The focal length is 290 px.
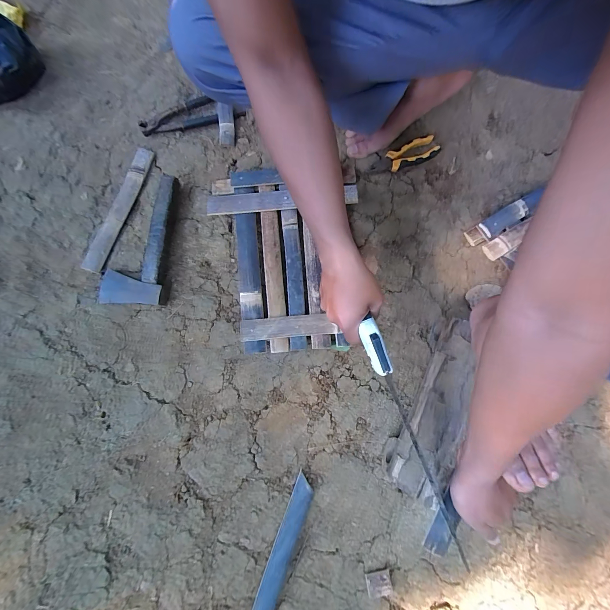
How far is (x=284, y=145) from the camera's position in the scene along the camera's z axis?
0.339m

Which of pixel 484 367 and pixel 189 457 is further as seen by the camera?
pixel 189 457

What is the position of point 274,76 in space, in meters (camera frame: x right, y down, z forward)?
(-0.032, -0.240, 0.308)

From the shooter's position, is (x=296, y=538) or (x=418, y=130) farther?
(x=418, y=130)

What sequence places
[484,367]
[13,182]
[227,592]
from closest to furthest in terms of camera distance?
1. [484,367]
2. [227,592]
3. [13,182]

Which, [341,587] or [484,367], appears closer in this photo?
[484,367]

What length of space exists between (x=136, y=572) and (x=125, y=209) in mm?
656

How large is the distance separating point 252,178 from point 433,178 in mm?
365

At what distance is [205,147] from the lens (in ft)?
2.060

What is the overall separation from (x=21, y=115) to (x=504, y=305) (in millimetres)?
975

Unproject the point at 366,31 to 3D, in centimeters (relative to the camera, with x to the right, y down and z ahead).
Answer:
(7.5, -33.2, 35.4)

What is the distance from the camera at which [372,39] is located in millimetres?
364

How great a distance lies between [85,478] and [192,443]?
19.7cm

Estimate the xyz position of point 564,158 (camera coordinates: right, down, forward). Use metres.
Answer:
(0.147, -0.083, 0.165)

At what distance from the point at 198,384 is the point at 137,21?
87.8cm

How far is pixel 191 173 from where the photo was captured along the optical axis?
0.615m

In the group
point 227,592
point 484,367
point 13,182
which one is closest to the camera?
point 484,367

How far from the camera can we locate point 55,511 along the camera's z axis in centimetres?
51.4

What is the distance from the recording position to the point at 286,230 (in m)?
0.560

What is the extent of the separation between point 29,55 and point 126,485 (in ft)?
2.928

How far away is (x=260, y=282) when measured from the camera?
54.9cm

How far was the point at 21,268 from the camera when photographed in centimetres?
57.6

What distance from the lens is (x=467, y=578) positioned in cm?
50.5
